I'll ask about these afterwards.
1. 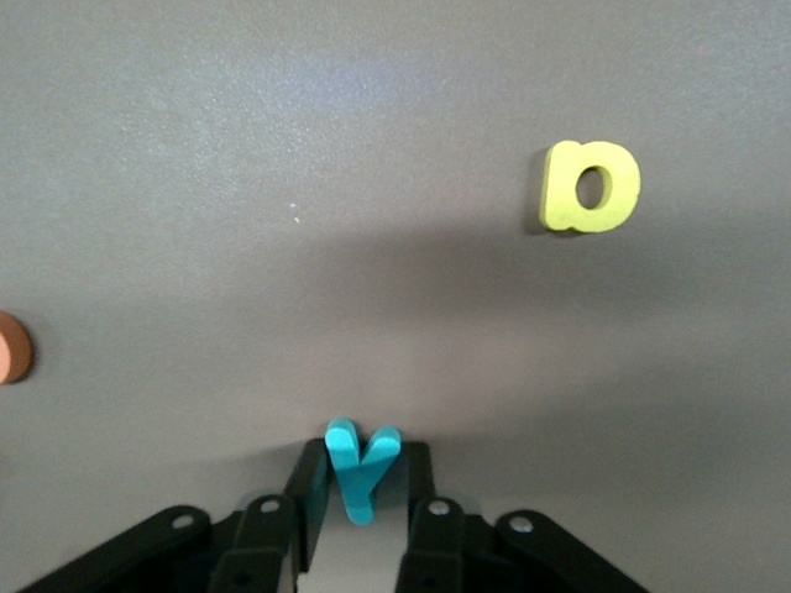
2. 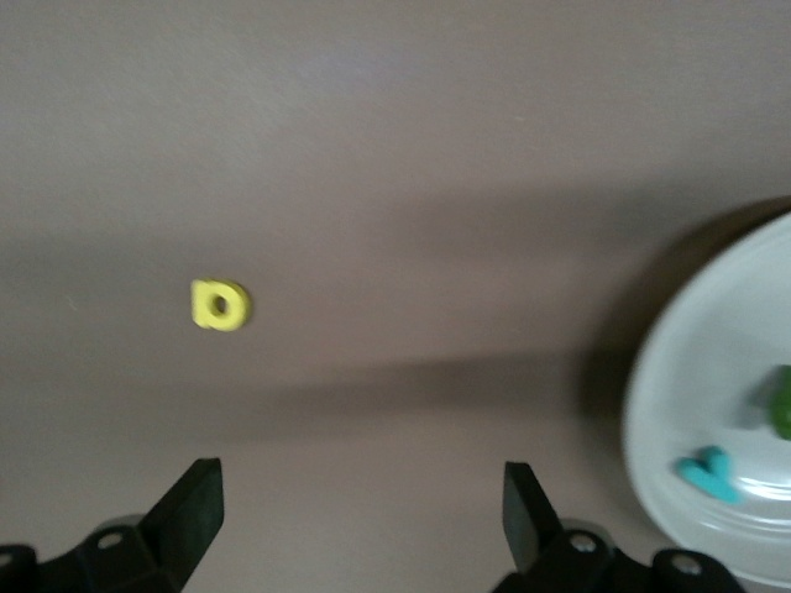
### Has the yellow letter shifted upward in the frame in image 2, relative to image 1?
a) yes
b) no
b

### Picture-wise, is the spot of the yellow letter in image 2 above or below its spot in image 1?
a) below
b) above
a

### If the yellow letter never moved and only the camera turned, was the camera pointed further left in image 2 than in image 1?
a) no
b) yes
a

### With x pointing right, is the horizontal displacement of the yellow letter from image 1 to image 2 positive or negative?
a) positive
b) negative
b

